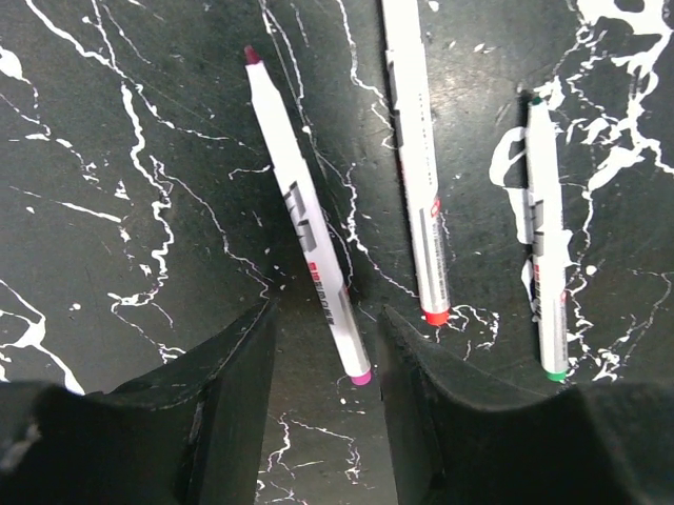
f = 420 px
### Which side of the photo is the red cap at (440, 318) on, left or right?
Right

### Rotating the image by a full turn, which half holds the green cap at (558, 378), left or right?
Right

### If I put my fingers on the right side of the green cap at (558, 378), from the camera's view, are they between the green cap at (558, 378) and the magenta cap at (363, 379)?
No

